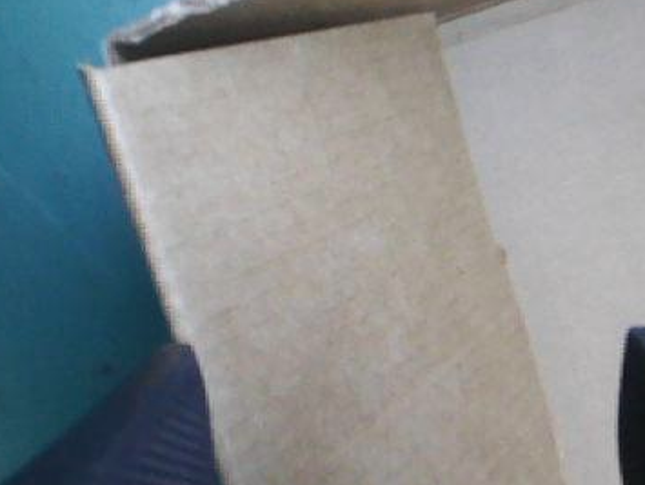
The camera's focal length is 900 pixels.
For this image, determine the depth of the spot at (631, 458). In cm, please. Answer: Roughly 11.3 cm from the viewpoint.
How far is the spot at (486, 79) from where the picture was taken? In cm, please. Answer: Roughly 26.0 cm from the viewpoint.
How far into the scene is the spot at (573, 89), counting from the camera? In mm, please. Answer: I'd say 262 mm.
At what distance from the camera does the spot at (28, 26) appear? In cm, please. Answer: Approximately 25.2 cm.
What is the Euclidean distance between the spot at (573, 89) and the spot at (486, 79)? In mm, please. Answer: The distance is about 27 mm.
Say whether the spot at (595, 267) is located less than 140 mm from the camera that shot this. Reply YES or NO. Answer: NO
